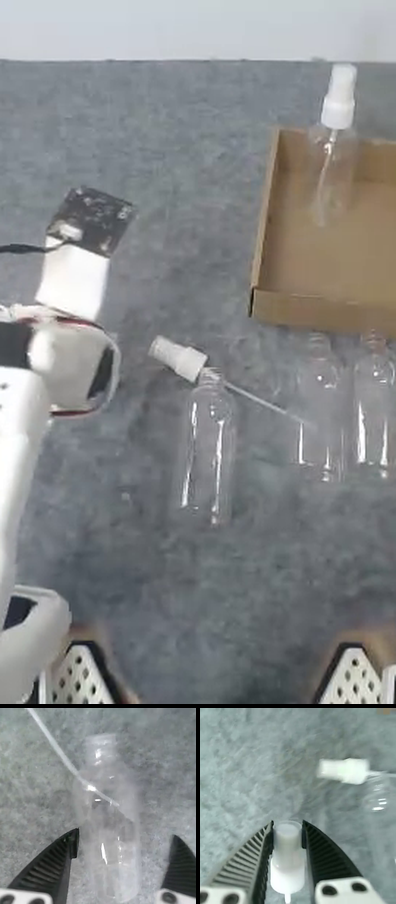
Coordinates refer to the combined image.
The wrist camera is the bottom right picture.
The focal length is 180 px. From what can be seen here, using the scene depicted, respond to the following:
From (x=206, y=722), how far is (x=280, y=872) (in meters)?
0.18

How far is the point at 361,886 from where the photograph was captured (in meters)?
0.08

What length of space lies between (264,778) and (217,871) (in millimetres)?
124

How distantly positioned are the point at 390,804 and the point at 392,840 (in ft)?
0.12

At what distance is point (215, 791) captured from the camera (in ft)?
0.66

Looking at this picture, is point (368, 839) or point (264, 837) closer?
point (264, 837)

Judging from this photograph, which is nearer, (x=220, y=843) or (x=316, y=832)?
(x=316, y=832)

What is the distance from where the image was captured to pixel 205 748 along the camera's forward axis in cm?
20.1

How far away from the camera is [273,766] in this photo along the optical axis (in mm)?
194

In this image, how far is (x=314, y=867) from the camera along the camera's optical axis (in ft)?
0.30

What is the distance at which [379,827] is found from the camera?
0.608 ft

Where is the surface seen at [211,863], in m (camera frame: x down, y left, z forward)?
(0.063, 0.095, 0.203)

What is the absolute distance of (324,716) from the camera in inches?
7.42

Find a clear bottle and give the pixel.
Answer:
(376, 792)

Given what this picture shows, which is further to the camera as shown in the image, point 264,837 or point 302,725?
point 302,725

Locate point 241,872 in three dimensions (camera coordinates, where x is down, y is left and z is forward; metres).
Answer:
(0.031, 0.026, 0.087)

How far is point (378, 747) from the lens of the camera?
0.604ft
